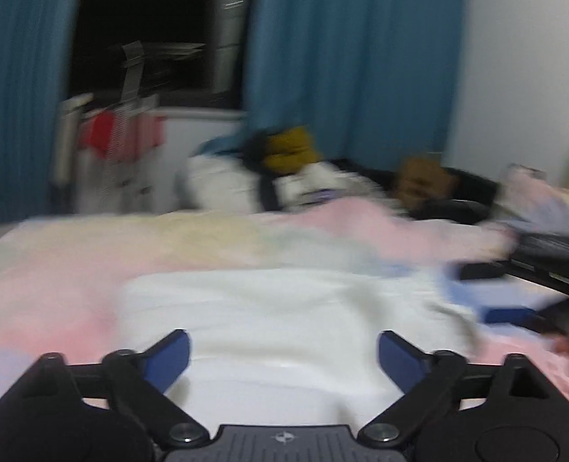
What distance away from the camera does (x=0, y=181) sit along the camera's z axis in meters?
1.359

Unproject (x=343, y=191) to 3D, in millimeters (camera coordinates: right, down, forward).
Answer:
(252, -169, 1417)

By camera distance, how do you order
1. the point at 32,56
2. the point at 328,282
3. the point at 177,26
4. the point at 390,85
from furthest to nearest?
the point at 390,85, the point at 177,26, the point at 32,56, the point at 328,282

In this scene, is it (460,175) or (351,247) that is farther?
(460,175)

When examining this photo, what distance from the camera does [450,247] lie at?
77.8 centimetres

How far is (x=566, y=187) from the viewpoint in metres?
1.344

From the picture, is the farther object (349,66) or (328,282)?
(349,66)

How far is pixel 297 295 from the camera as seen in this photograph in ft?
1.268

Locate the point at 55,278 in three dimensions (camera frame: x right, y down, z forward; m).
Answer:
(-0.342, 0.065, 0.414)

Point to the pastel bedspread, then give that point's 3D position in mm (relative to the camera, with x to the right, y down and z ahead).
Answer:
(57, 265), at (-360, 49, 443)

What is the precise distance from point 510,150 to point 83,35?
2.646 metres

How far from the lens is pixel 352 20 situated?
1707 millimetres

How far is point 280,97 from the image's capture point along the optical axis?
5.585 feet

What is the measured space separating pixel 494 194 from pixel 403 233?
1370 mm

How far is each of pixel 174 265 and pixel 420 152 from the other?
210.5 cm

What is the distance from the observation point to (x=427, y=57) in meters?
1.925

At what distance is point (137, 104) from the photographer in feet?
4.366

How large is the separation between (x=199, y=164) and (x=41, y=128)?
93.2 centimetres
